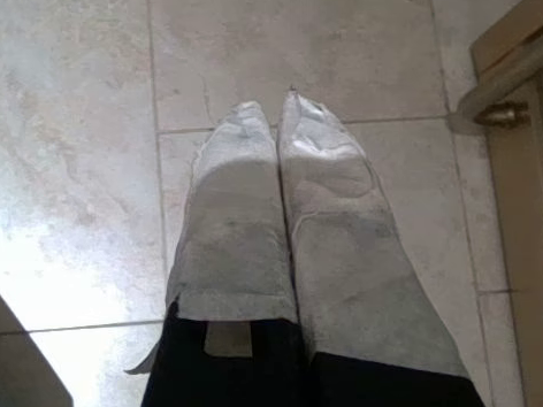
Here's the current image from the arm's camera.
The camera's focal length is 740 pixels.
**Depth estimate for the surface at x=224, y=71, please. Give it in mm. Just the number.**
835

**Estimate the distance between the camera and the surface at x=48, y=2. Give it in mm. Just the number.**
812

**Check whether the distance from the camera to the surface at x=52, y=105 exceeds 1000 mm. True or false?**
false

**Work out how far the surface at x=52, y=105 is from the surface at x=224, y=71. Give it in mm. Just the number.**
199

